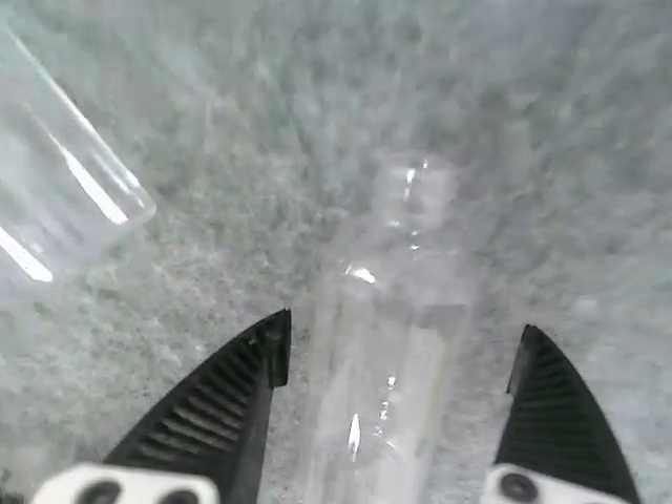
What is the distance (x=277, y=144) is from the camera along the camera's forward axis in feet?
0.42

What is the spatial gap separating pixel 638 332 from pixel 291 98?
0.13 metres

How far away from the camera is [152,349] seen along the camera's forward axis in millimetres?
159

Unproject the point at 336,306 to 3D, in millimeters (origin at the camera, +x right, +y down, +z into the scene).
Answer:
(-3, 17, 151)

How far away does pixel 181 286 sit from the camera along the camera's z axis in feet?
0.49

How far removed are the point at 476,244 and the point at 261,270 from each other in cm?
6.5

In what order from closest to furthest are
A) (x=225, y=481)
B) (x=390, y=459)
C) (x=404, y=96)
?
(x=225, y=481), (x=404, y=96), (x=390, y=459)

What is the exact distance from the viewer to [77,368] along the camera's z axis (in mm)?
163

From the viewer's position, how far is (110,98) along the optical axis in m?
0.12

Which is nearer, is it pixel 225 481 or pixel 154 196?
pixel 225 481

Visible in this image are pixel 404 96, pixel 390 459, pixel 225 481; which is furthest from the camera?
pixel 390 459

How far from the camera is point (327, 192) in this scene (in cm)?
13.4

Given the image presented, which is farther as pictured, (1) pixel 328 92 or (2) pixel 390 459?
(2) pixel 390 459

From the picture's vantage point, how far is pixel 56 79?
0.12 metres

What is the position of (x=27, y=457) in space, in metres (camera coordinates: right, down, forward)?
(-0.122, 0.079, 0.181)

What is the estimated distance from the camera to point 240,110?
0.12 meters

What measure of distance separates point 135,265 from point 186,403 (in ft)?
0.22

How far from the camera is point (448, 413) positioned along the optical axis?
16.9 centimetres

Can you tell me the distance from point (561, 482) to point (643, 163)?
9.3 cm

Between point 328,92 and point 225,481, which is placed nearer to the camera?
point 225,481

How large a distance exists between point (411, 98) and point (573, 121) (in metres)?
0.04

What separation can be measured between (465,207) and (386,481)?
11.3 cm

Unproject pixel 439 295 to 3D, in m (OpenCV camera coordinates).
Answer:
(0.030, 0.013, 0.148)
